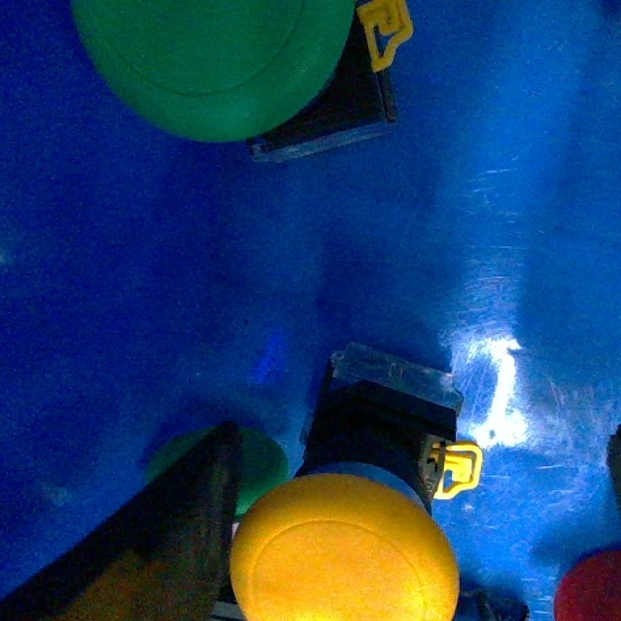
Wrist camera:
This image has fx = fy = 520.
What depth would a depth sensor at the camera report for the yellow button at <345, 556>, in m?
around 0.078 m
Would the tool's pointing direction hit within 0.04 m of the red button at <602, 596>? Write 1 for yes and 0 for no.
0
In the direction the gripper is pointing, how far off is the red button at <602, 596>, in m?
around 0.008 m
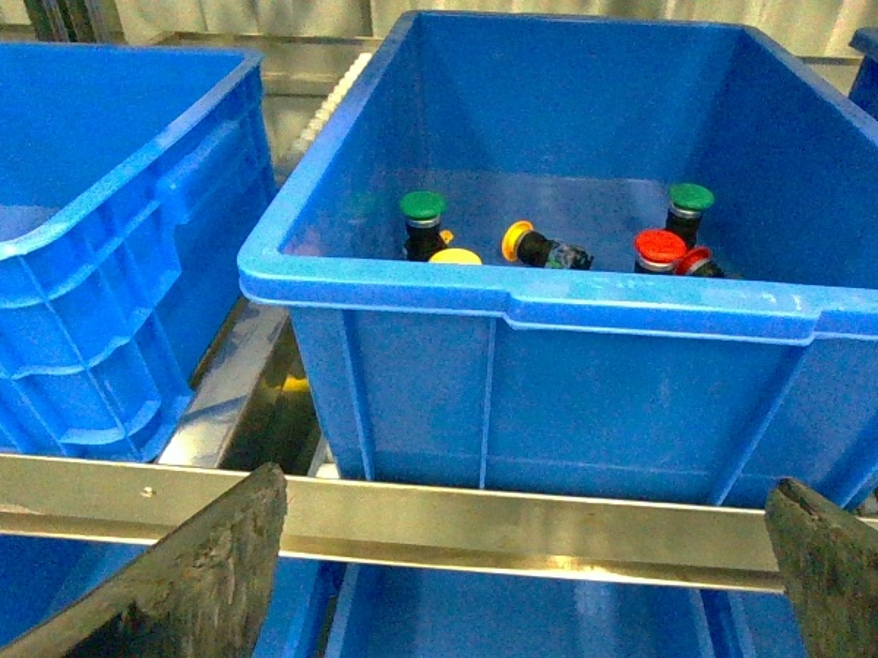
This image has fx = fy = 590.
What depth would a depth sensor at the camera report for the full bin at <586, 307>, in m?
around 0.227 m
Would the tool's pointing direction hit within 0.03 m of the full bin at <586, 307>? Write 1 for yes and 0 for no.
0
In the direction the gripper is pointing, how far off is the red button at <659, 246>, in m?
around 0.384 m
